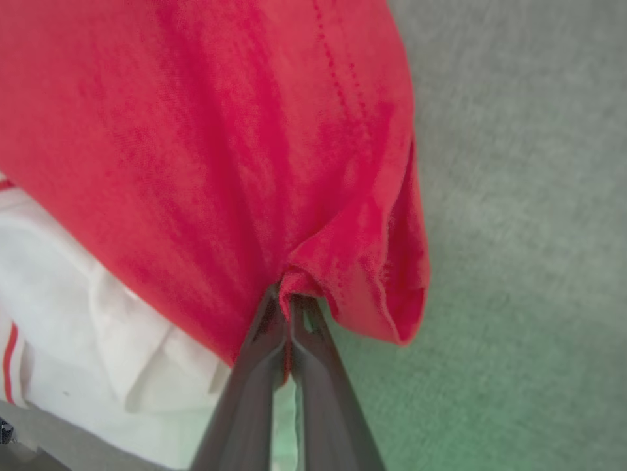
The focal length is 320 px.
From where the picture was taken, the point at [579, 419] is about 9.6 centimetres away.
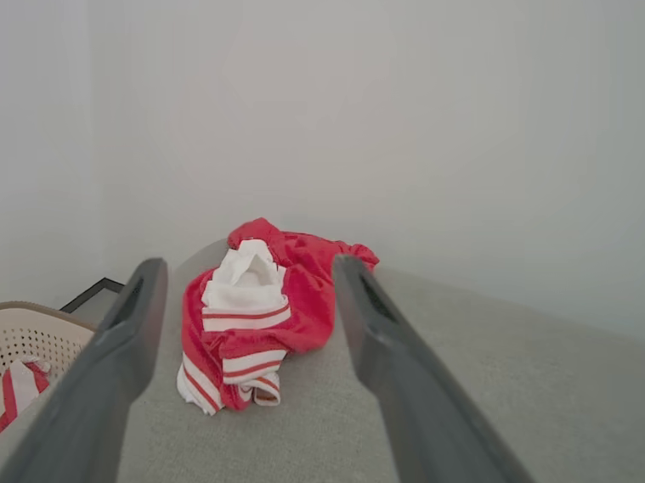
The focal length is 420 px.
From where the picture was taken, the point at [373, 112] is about 61.8 centimetres away.
